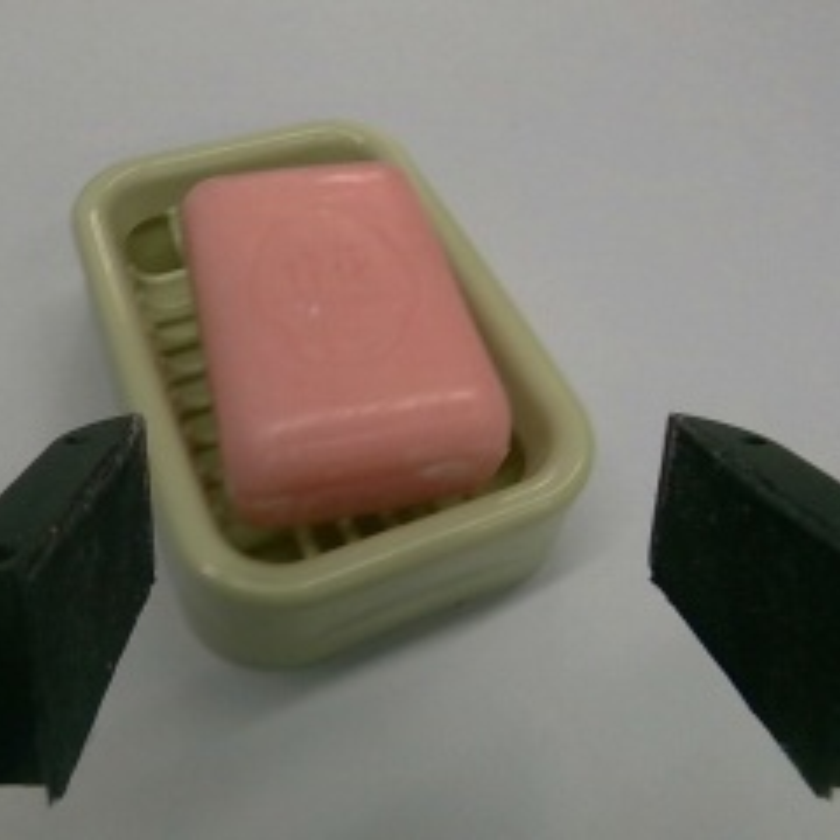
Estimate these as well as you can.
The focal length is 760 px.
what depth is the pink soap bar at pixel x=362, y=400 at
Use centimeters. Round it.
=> The depth is 14 cm.
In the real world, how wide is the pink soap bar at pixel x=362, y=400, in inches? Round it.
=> That'd be about 2 in.
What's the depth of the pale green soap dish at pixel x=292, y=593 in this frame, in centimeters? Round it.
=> About 13 cm from the camera.
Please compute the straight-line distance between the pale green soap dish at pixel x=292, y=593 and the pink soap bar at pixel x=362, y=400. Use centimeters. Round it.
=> Close to 4 cm.
